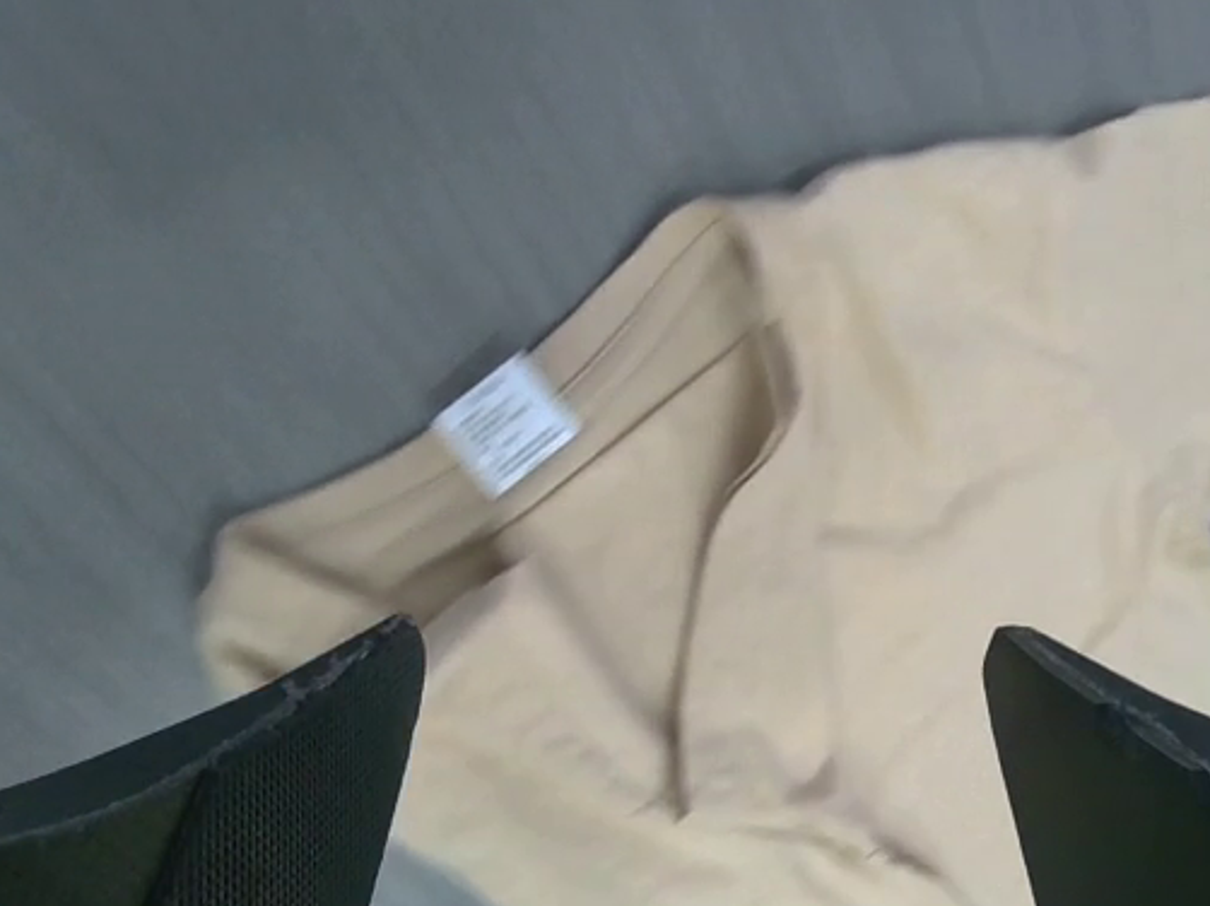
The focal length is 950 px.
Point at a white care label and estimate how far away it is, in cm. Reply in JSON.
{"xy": [507, 422], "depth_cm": 27.4}
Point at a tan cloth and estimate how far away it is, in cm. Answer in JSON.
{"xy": [919, 403], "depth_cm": 34.7}
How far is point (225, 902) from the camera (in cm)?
8.8
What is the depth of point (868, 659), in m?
0.36
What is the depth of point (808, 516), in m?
0.33
